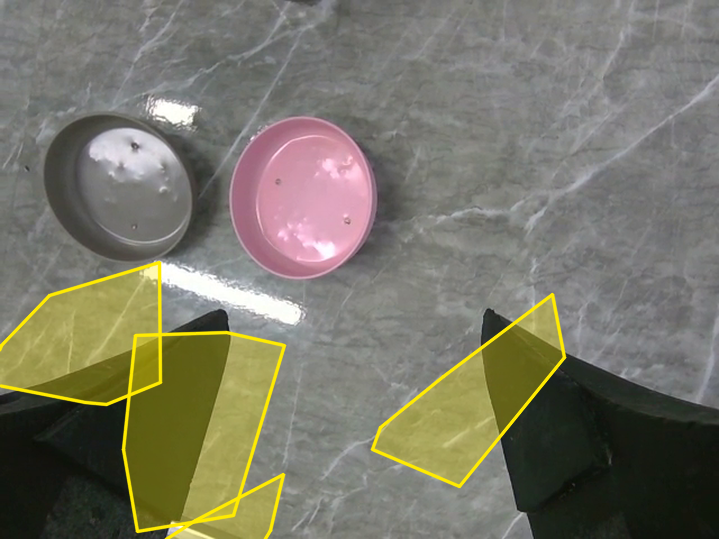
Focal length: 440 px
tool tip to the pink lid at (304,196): 20 cm
